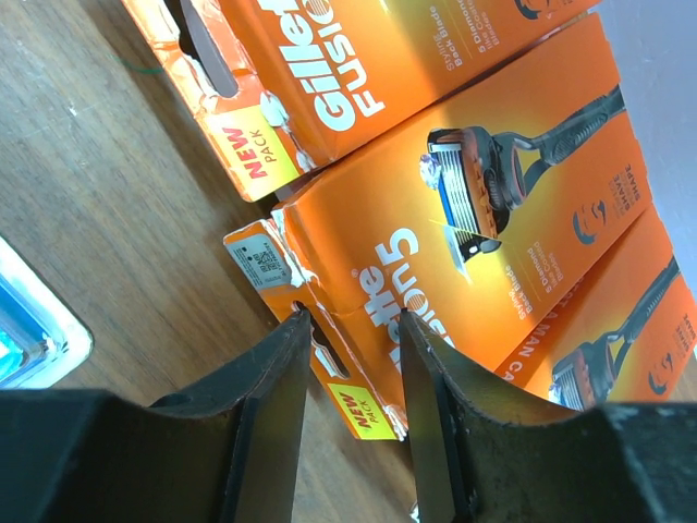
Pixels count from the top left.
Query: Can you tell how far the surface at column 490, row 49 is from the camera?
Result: 16.0 centimeters
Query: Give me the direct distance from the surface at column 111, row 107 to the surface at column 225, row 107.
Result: 5.0 centimeters
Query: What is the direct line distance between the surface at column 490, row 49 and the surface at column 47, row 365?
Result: 19.1 centimeters
